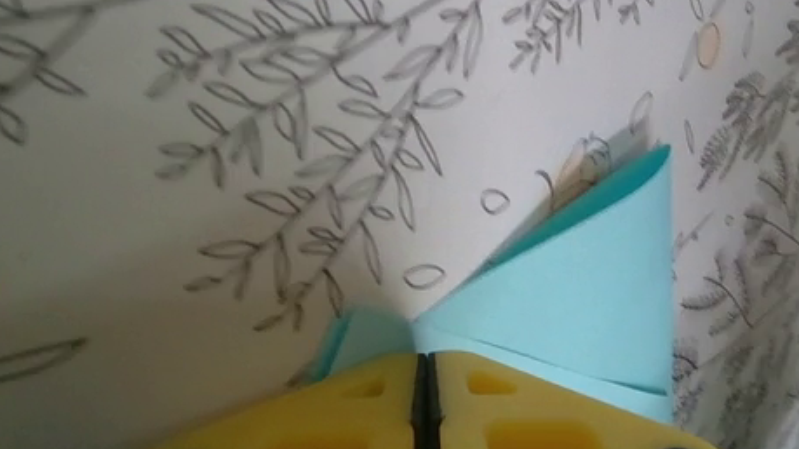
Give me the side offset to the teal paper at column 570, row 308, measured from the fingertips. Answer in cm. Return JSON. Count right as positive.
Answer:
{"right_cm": 2.5}
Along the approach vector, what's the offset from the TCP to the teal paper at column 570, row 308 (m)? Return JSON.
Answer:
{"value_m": 0.022}
